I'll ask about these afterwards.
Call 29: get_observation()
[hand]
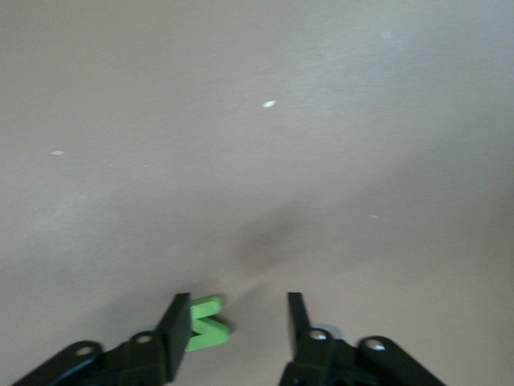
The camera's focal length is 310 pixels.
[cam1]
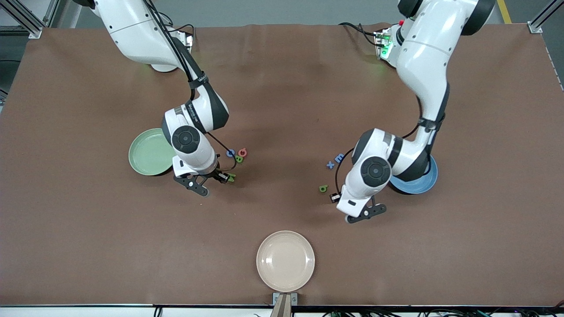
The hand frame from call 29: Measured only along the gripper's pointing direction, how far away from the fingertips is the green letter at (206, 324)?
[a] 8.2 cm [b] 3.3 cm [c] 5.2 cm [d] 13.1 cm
[b]
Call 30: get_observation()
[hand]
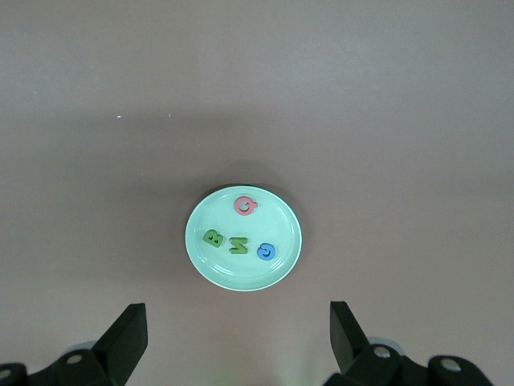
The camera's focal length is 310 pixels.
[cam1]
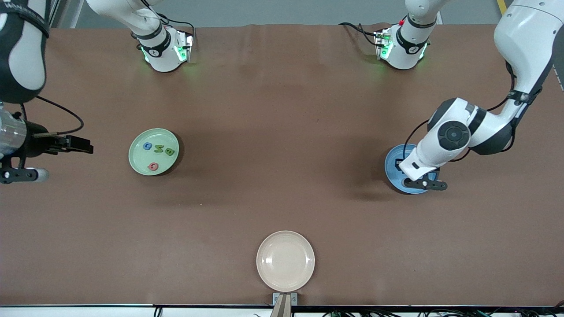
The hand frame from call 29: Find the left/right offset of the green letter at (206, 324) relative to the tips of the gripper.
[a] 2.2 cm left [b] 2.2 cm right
[a]
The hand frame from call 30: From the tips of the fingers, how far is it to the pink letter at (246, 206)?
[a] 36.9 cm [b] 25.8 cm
[a]
